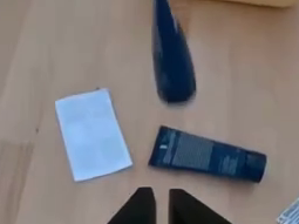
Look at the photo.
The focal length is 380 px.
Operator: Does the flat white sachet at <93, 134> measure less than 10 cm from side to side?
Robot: Yes
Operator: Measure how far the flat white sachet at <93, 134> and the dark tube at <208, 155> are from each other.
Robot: Roughly 11.1 cm
